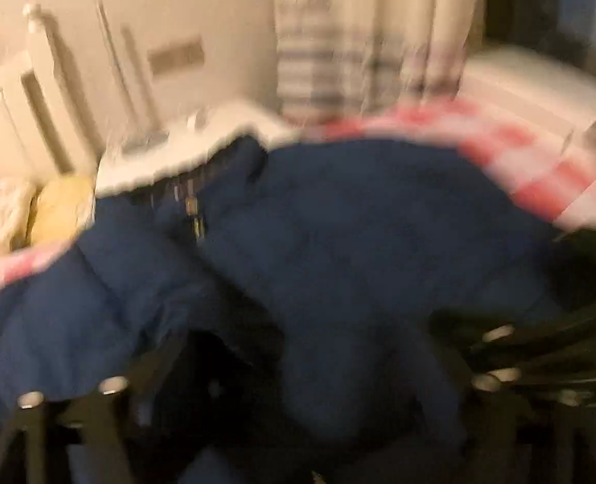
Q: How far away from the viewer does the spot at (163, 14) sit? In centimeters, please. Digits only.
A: 70.3
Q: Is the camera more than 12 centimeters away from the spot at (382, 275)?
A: Yes
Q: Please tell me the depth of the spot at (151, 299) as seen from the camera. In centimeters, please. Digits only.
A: 16.1
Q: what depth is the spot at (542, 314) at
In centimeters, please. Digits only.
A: 15.0
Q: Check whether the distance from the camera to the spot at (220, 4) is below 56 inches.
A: Yes
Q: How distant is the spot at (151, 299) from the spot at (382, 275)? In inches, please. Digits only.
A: 5.4
